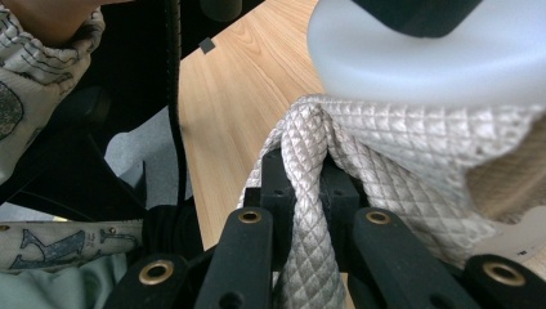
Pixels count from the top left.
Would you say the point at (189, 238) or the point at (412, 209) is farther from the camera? point at (189, 238)
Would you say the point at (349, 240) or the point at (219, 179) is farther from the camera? point at (219, 179)
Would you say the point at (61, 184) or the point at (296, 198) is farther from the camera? point at (61, 184)
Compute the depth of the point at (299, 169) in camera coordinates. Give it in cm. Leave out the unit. 8.2
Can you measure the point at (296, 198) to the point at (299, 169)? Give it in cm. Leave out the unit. 0.9
